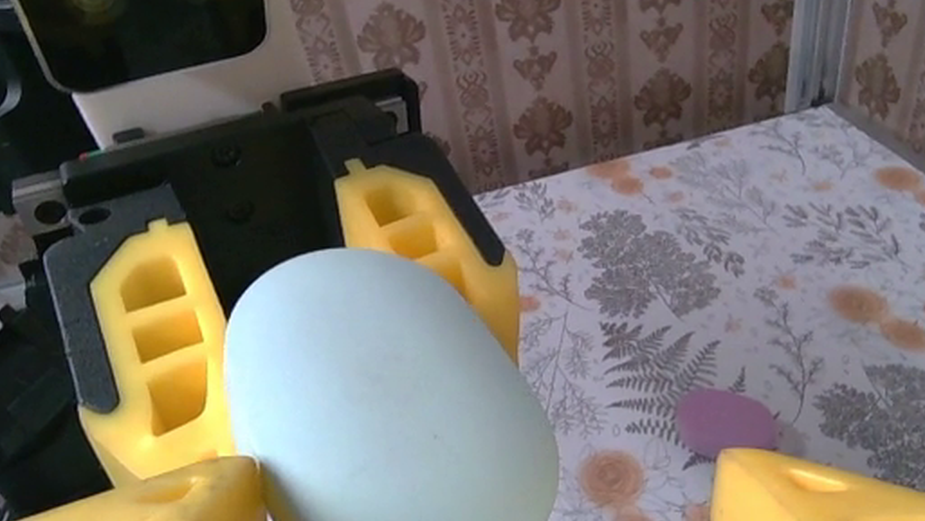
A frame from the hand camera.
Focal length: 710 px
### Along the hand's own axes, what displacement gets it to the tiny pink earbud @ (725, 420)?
right: 0.152 m, down: 0.226 m and forward: 0.270 m

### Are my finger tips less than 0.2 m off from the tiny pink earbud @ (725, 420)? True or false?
false

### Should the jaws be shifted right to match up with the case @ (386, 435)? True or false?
false

